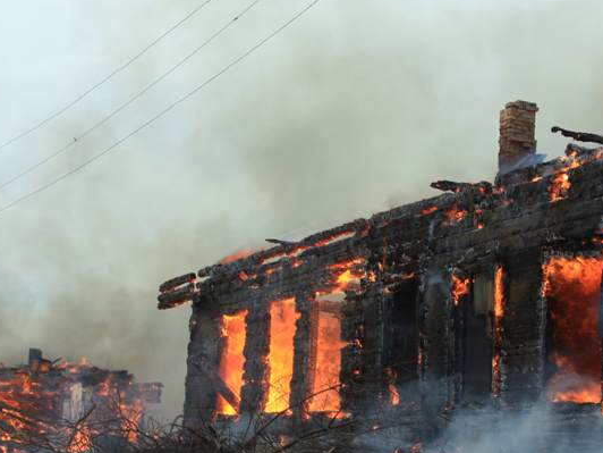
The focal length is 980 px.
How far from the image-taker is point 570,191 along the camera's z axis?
1518 cm

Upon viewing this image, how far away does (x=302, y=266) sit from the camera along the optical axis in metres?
22.3

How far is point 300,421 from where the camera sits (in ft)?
67.3

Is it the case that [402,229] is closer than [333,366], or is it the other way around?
[402,229]

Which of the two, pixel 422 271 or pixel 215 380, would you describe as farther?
pixel 215 380

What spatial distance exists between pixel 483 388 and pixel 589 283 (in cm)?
271

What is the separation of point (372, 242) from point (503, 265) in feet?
13.7

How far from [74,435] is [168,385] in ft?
107

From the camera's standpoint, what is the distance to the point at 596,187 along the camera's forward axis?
577 inches

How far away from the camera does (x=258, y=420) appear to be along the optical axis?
21873 mm

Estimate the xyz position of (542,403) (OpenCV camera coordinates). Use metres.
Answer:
(3.77, 2.77, 14.93)

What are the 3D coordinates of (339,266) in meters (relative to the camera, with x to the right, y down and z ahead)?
(0.83, 0.86, 20.98)

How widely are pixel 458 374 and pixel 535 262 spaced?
8.55 ft

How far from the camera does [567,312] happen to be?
15468mm

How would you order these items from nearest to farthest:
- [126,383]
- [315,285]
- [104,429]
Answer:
[104,429], [315,285], [126,383]

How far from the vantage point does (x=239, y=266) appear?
24.9 metres

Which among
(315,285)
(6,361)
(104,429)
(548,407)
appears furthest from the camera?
(6,361)

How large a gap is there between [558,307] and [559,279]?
442 mm

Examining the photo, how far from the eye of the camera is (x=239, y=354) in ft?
82.5

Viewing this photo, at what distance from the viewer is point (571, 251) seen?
49.5ft

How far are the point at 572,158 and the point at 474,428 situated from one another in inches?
189

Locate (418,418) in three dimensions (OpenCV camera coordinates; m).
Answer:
(2.14, 3.49, 17.57)

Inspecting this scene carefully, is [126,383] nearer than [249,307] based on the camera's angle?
No
